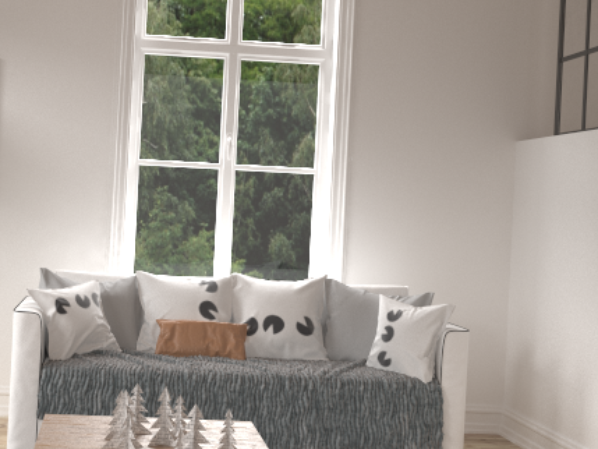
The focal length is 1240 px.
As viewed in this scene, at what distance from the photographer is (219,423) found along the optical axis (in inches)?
182

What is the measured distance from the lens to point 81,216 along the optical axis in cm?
624

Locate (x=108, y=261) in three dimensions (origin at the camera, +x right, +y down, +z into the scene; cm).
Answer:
(-97, 19, 625)

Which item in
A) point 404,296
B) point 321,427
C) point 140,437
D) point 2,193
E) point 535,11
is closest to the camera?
point 140,437

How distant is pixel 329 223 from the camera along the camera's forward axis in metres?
6.46

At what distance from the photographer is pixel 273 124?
659 cm

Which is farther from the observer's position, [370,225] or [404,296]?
[370,225]

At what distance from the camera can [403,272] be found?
6.50 m

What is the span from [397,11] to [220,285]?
1803 millimetres

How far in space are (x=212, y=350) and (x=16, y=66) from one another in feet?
6.10

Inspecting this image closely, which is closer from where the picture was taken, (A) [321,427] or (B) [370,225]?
(A) [321,427]

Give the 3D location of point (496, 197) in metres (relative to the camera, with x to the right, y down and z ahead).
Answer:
(1.03, -0.14, 6.56)

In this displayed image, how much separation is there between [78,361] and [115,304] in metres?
0.45

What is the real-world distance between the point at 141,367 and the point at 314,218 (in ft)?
5.67

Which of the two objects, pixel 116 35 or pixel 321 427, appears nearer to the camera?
pixel 321 427

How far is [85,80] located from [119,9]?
15.8 inches

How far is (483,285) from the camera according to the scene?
6560mm

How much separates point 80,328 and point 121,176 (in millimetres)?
1227

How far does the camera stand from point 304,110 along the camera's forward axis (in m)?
6.61

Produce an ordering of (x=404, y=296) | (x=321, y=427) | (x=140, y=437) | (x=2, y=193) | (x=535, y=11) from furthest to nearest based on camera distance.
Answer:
(x=535, y=11)
(x=2, y=193)
(x=404, y=296)
(x=321, y=427)
(x=140, y=437)

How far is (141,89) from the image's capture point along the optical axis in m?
6.46

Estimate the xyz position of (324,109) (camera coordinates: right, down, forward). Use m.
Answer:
(0.13, -0.61, 6.60)

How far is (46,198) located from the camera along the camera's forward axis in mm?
6212
